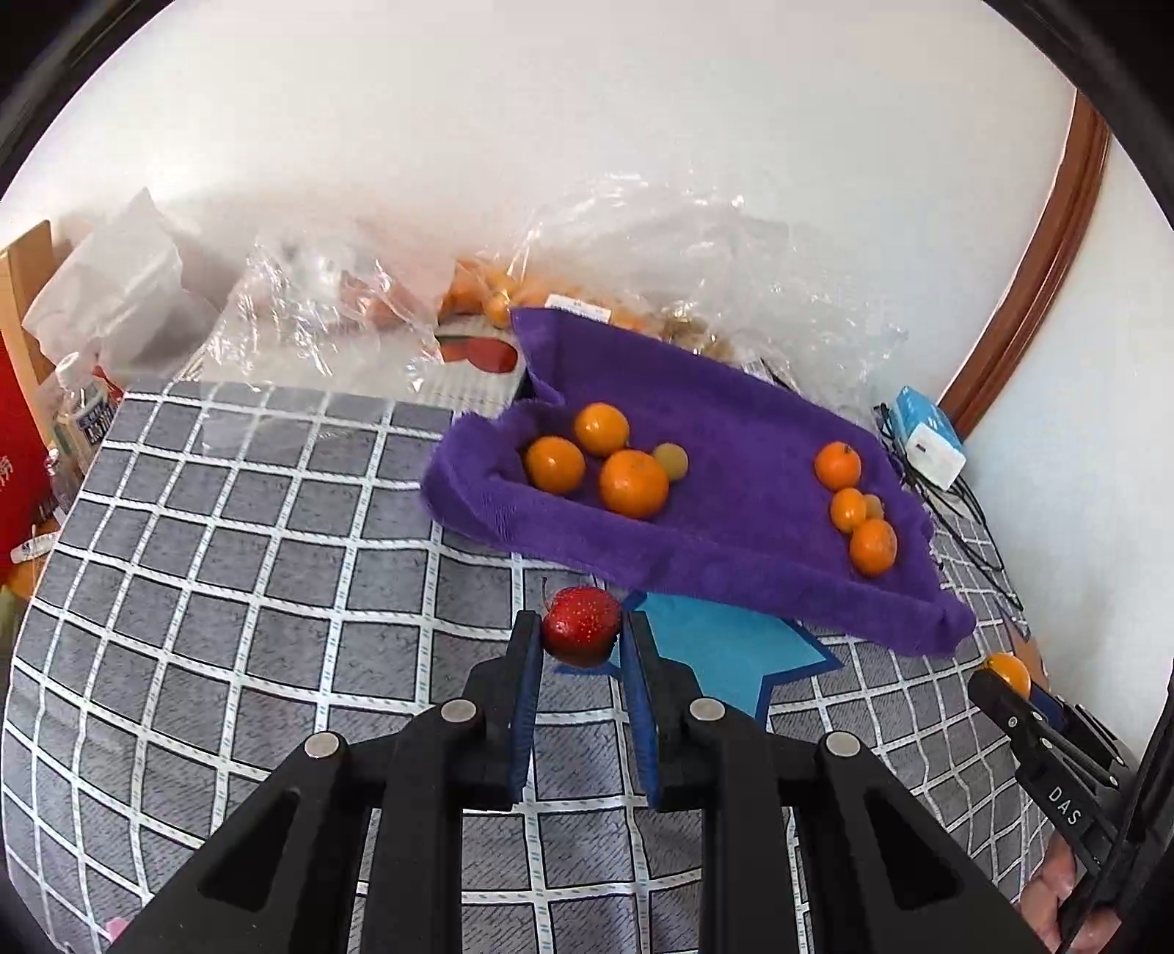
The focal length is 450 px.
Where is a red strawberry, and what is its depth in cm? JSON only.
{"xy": [580, 624], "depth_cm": 11.2}
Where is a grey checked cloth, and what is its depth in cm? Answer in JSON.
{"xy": [254, 597], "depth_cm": 16.5}
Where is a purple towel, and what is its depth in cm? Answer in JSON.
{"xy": [743, 531], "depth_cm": 27.6}
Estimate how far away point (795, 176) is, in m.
0.34
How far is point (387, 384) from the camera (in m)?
0.27
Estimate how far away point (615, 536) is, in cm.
21.1
